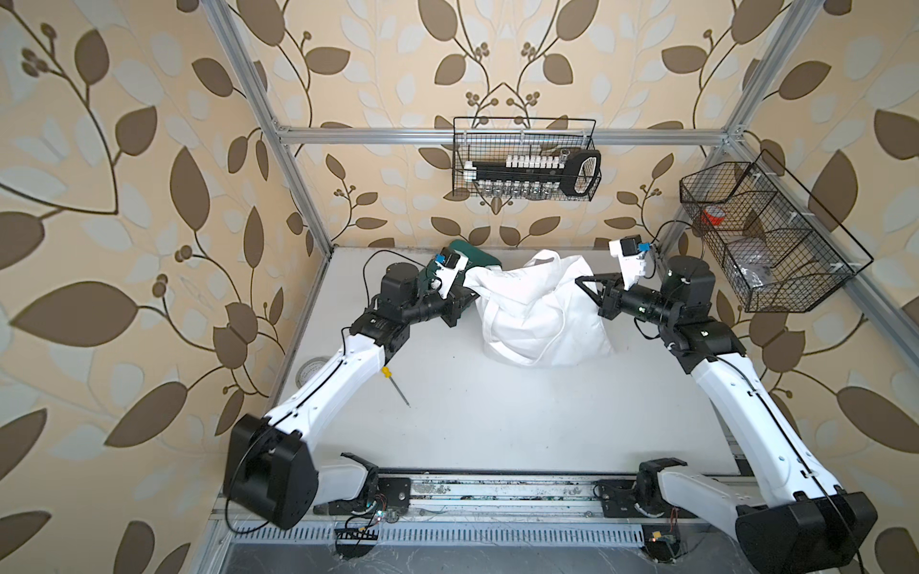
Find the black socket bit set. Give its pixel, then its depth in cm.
(577, 173), 85.2 cm
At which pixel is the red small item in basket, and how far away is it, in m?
(714, 215), 0.891 m
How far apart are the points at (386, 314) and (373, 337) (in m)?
0.068
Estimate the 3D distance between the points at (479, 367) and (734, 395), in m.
0.563
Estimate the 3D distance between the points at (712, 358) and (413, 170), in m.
0.859
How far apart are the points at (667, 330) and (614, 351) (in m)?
0.342
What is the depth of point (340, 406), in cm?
49.3
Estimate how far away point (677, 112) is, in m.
0.905
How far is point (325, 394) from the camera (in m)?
0.471
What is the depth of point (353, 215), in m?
1.156
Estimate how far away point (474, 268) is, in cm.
73.6
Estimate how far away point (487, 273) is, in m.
0.753
